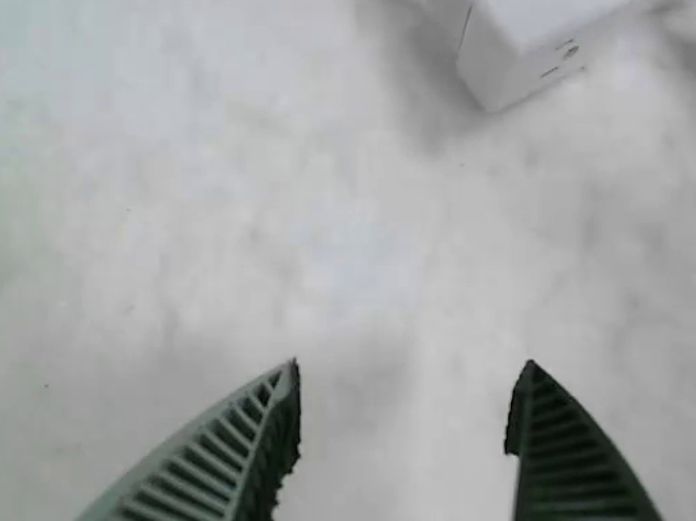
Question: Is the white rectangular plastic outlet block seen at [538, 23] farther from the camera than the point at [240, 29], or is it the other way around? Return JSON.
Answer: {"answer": "point at [240, 29]"}

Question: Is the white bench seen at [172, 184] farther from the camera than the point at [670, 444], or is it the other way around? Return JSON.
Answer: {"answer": "white bench seen at [172, 184]"}

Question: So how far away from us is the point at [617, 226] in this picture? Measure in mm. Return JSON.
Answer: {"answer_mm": 170}

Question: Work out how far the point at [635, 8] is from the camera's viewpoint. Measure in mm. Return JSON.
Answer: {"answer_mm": 174}

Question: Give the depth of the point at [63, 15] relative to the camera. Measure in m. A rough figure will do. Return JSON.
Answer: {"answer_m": 0.21}

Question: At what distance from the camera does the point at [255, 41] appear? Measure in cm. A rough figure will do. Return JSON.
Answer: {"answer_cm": 20}

